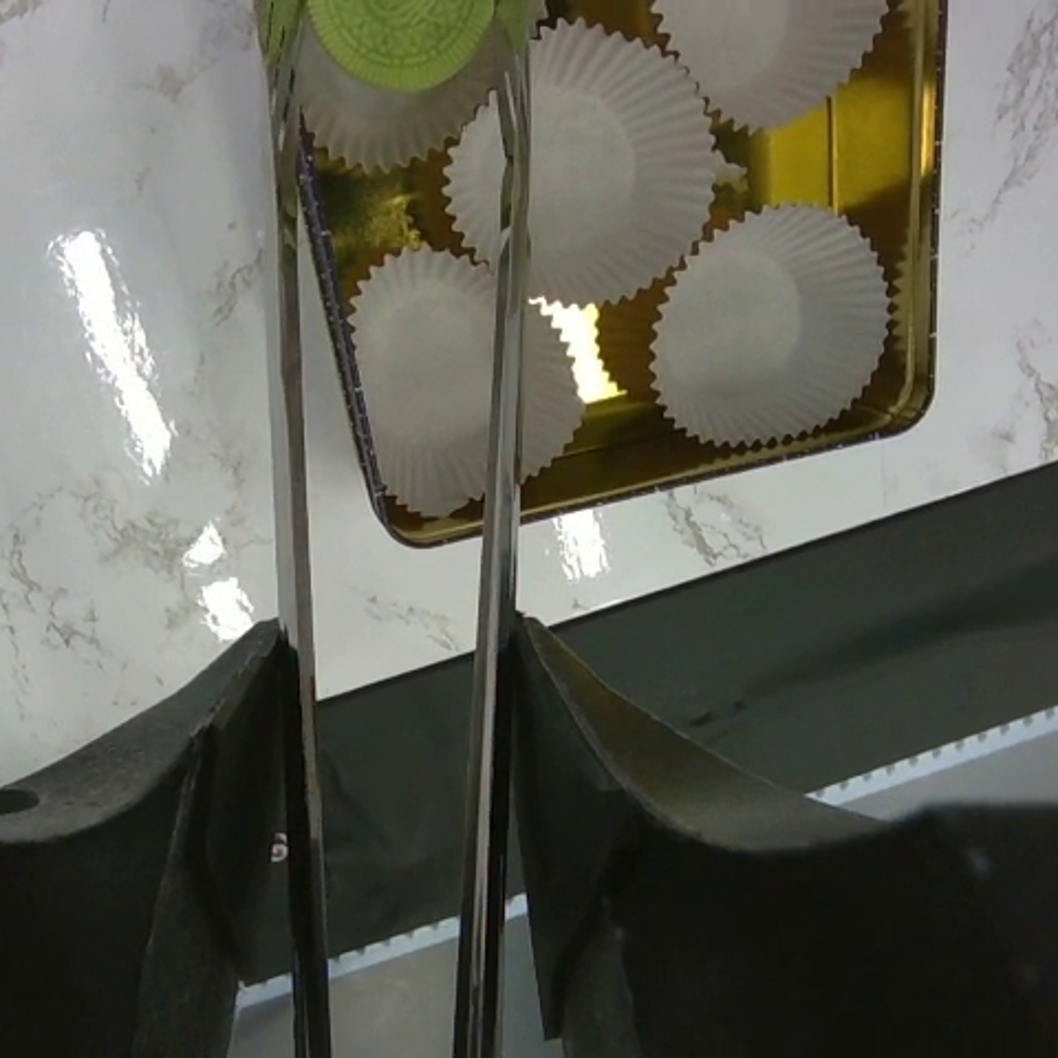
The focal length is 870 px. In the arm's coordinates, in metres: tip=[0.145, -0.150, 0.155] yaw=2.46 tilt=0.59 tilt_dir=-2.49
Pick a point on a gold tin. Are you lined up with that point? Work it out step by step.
Gold tin: at (920, 265)
Going straight down, the gripper lands at: (329, 456)
Offset right in the image ≈ 0.168 m
Offset up in the image ≈ 0.061 m
Image right, in the arm's axes = (cos(yaw), sin(yaw)) = (cos(2.46), sin(2.46)) = (-0.777, 0.630)
Image up, in the arm's axes = (-sin(yaw), cos(yaw)) = (-0.630, -0.777)
Move = offset right × image right + offset up × image up = 0.168 × (-0.777, 0.630) + 0.061 × (-0.630, -0.777) = (-0.169, 0.058) m
New position = tip + move = (0.145, -0.150) + (-0.169, 0.058) = (-0.024, -0.092) m
Length of the move = √((-0.169)² + 0.058²) = 0.179 m
Lined up (within 0.02 m)? 0.179 ≥ 0.02, so no
